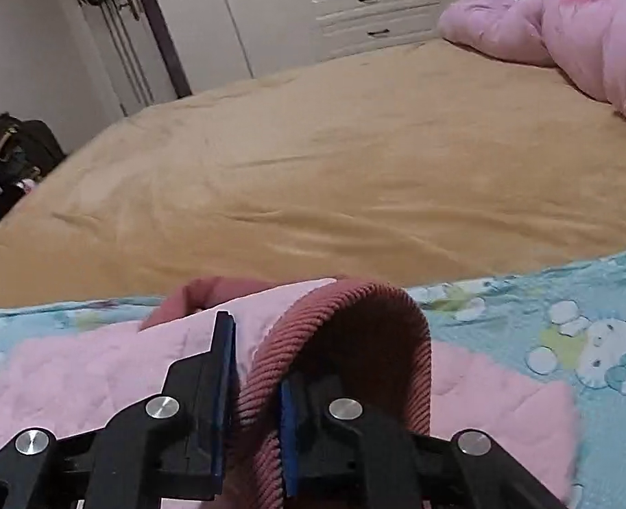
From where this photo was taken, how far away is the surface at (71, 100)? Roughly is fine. 102 inches
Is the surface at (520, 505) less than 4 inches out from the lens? yes
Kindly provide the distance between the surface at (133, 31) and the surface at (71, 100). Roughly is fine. 28 inches
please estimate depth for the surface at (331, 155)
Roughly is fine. 29 inches
